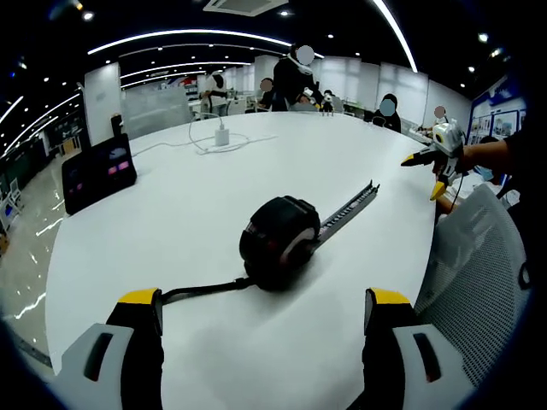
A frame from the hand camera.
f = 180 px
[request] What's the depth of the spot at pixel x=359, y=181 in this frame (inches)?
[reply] Maybe 15.8 inches.
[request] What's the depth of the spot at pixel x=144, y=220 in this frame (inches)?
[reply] Maybe 10.2 inches.
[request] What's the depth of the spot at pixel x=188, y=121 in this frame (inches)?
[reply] Maybe 40.0 inches.
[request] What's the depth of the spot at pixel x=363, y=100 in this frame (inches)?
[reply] Maybe 168.9 inches.
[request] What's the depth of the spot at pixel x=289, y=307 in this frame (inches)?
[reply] Maybe 6.5 inches.
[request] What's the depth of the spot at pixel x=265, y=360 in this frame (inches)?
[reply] Maybe 4.7 inches.
